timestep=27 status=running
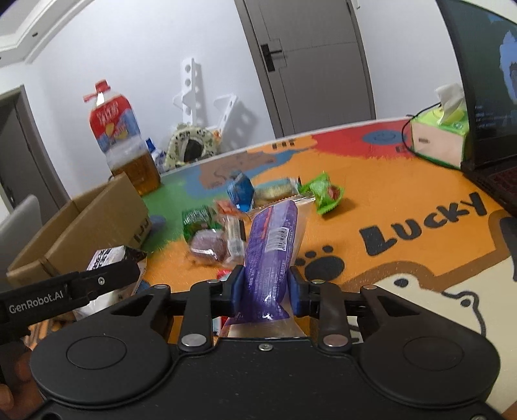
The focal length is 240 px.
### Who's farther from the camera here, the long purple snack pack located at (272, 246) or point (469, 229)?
Point (469, 229)

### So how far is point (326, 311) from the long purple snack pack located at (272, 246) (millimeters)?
~66 mm

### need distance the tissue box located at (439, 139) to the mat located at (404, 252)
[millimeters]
~201 mm

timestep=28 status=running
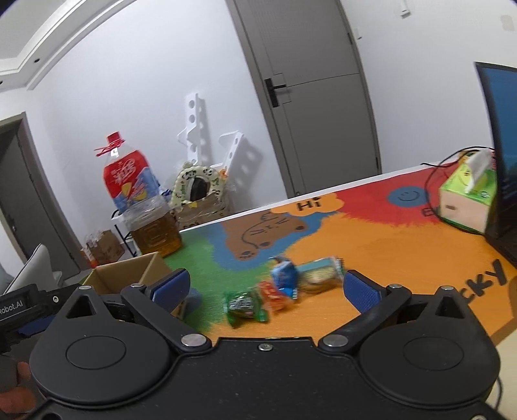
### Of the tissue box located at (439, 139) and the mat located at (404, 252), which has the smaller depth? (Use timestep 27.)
The mat

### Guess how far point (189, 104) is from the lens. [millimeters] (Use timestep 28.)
~1668 mm

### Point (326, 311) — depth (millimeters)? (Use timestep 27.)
~74 mm

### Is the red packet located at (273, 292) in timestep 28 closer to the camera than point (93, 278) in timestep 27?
No

